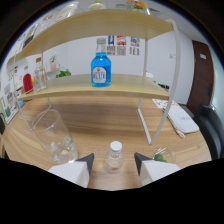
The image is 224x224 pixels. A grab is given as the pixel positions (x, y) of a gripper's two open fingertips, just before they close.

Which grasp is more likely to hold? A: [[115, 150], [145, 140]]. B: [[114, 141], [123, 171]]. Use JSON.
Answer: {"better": "B", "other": "finger_hits_object"}

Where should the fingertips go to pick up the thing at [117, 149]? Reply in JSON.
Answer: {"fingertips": [[96, 154], [133, 157]]}

